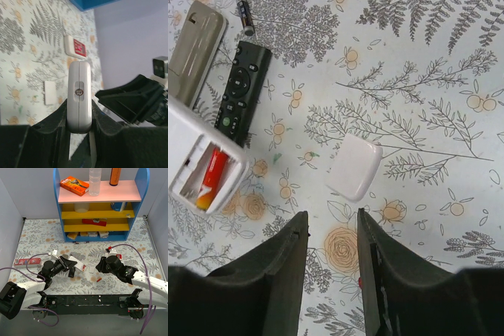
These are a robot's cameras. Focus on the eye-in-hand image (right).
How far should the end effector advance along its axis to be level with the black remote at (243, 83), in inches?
6.7 in.
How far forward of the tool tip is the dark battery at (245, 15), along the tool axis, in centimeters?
22.9 cm.
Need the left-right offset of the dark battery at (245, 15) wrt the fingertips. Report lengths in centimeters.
Left by 8.8 cm.
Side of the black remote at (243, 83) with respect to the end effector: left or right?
Left.
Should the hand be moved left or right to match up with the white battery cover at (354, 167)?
Right.
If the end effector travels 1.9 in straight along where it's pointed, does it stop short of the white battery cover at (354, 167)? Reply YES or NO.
YES.
